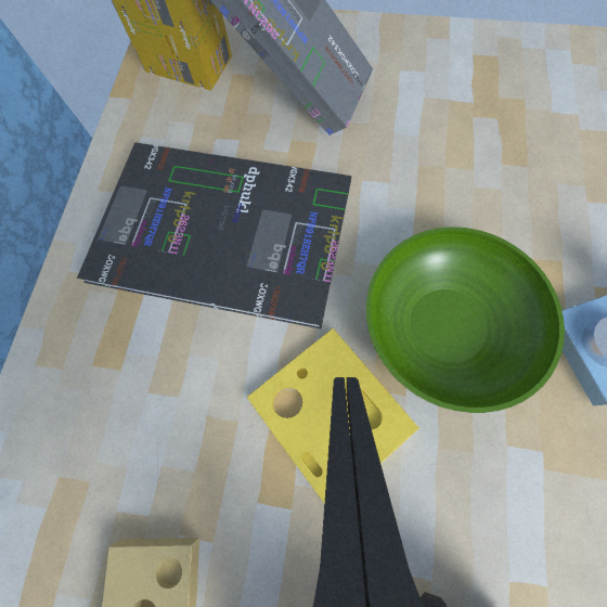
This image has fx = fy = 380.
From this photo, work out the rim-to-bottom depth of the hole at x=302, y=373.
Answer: 0.2 inches
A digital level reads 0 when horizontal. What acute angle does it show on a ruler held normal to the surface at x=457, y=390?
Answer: 53 degrees
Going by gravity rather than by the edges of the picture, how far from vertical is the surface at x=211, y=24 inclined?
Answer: 0 degrees
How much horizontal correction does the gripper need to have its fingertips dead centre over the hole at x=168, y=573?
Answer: 6.0 inches
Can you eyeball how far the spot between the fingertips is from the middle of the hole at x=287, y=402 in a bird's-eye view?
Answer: 1.3 inches
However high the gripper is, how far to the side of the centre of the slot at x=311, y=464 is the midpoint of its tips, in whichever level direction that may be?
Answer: 1.7 inches
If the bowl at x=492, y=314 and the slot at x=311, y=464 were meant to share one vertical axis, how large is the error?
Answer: 6.1 inches
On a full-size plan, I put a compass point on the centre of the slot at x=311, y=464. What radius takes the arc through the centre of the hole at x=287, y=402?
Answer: 1.9 inches
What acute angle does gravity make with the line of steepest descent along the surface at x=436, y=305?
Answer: 90 degrees
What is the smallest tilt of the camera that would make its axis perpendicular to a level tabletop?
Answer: 19 degrees
